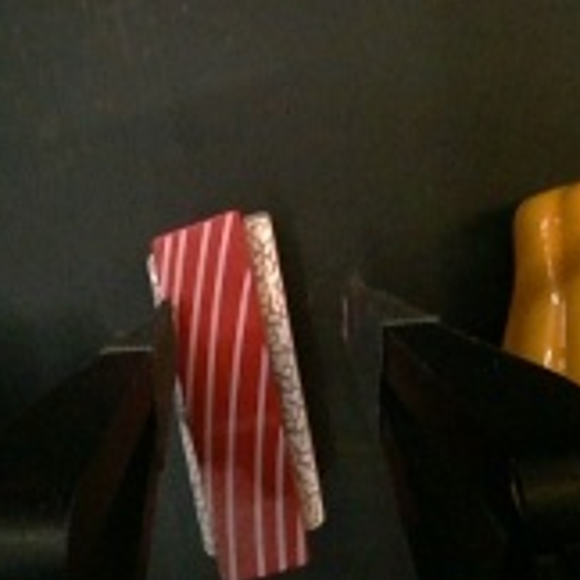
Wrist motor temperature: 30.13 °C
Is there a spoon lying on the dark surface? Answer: No, there is no spoon in view.
distance camera the salmon sushi at 234,399
Tell me briefly. Answer: It's roughly 147 mm from the lens.
I need to know: is point 94,173 over 100 mm from the camera? Answer yes or no. Answer: yes
What's the distance to point 424,266 from the camera position? Tell me briefly. Answer: Somewhere near 182 mm.
What is the depth value of point 80,162? Tell me briefly. Answer: Approximately 173 mm.
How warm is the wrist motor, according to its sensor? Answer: The wrist motor is at 30.13 °C.
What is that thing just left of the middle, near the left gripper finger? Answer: A striped red piece of sushi
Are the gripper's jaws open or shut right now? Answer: Open
